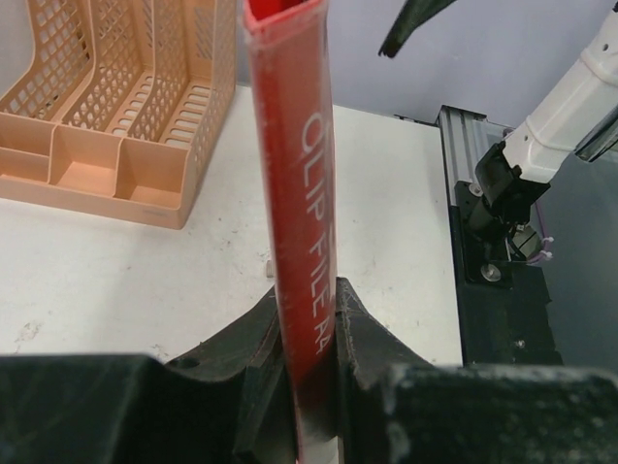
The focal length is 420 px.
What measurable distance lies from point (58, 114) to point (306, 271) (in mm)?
721

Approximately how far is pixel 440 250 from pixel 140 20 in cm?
59.3

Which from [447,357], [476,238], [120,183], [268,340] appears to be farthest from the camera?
[476,238]

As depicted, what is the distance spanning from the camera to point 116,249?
53.8 cm

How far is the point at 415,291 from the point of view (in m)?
0.560

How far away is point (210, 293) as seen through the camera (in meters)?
0.519

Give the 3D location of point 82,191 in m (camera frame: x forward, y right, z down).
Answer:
(0.533, -0.279, -0.050)

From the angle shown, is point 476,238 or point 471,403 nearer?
point 471,403

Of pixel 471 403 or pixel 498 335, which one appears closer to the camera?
pixel 471 403

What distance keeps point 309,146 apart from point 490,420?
0.048 m

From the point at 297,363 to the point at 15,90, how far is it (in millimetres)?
639

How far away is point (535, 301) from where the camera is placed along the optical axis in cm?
57.3

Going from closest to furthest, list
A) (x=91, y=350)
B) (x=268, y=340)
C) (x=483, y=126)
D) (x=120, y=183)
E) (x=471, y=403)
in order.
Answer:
1. (x=471, y=403)
2. (x=268, y=340)
3. (x=91, y=350)
4. (x=120, y=183)
5. (x=483, y=126)

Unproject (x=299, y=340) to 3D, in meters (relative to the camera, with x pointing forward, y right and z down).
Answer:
(0.090, -0.002, 0.023)

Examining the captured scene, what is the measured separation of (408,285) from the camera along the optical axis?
564 mm

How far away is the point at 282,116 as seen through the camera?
6.3 cm

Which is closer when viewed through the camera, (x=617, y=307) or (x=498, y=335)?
(x=498, y=335)

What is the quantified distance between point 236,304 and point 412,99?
21.57 inches

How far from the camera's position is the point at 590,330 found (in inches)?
21.95

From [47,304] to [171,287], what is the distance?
0.133 meters

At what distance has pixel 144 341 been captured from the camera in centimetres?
47.3

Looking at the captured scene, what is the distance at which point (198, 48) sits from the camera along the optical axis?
70.6cm

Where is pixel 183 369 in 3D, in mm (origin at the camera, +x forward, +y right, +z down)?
(70, -21, 23)
